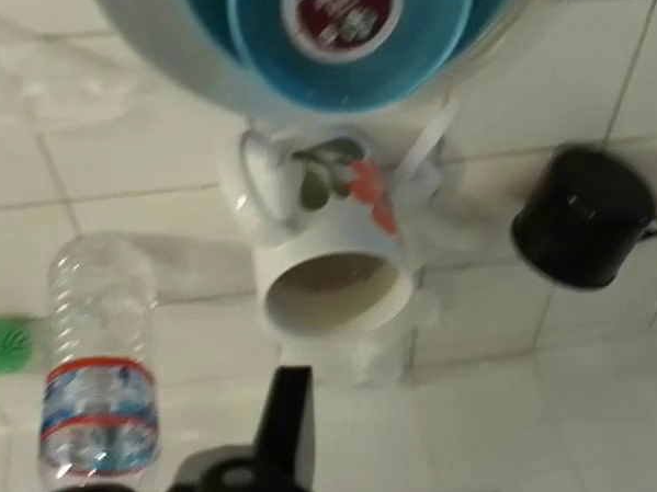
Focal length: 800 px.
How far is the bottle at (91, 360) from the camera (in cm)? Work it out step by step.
Actual size ≈ 5.1 cm
Opposite edges: (51, 360), (148, 360)
Size in pixels = 148 − 51 = 97 px
Depth = focal length × actual size / size in pixels = 800 × 5.1 / 97 = 42.1 cm
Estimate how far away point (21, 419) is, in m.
0.632
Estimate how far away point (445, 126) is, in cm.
45.7
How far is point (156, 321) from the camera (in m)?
0.565
